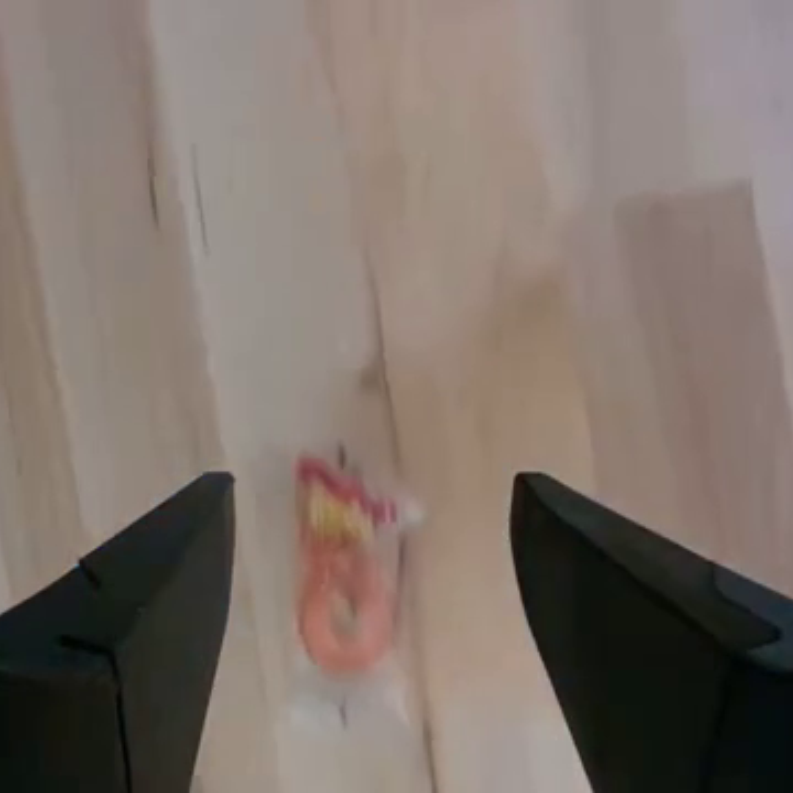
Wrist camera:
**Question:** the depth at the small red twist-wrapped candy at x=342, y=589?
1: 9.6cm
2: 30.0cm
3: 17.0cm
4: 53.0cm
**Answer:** 3

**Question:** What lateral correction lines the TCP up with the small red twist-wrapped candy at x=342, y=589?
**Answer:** left by 0.6cm

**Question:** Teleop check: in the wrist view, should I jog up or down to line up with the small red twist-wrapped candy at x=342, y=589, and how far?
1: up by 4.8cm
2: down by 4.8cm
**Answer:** 2

